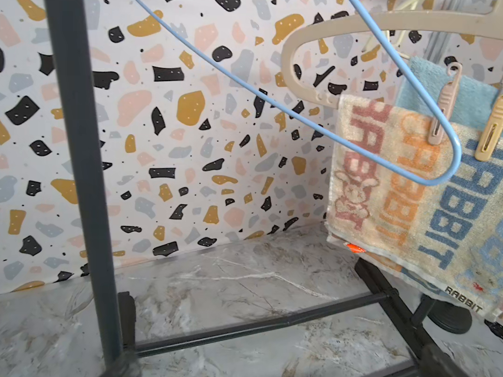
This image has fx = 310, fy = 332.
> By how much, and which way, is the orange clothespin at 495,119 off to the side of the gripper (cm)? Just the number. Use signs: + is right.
22.4
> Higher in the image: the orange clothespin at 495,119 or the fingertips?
the orange clothespin at 495,119
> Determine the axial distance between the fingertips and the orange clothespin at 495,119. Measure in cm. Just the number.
25.5
